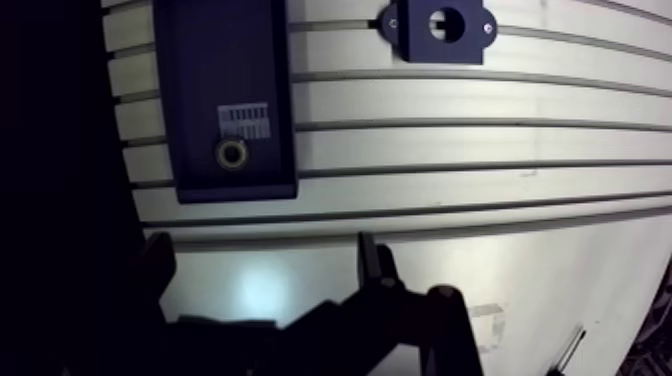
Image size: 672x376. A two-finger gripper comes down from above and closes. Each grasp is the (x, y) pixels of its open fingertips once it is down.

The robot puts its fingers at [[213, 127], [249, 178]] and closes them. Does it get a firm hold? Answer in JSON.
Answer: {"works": false, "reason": "blocked"}

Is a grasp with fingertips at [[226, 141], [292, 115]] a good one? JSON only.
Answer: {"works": false, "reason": "finger_hits_object"}

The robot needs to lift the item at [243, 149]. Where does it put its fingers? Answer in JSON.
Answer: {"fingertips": [[200, 160], [267, 142]]}

